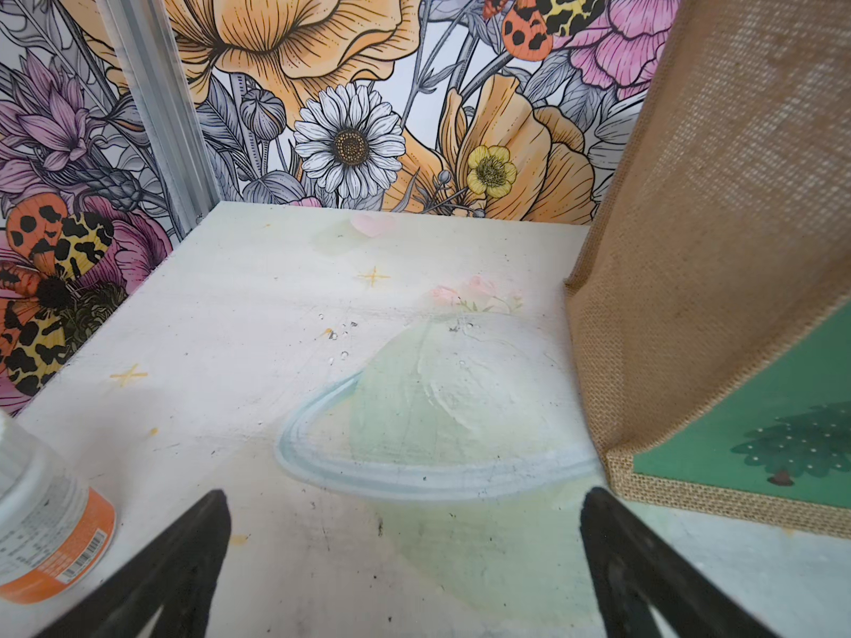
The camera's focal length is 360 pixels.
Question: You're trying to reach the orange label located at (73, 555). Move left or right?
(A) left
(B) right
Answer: A

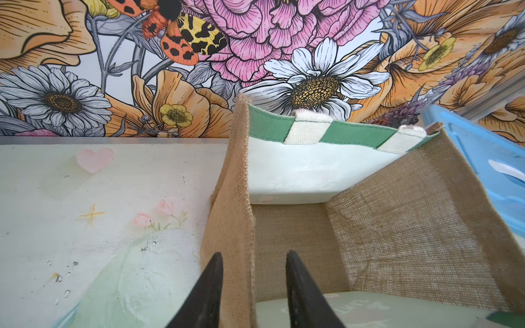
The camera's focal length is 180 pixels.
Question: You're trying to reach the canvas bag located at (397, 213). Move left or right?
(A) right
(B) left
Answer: A

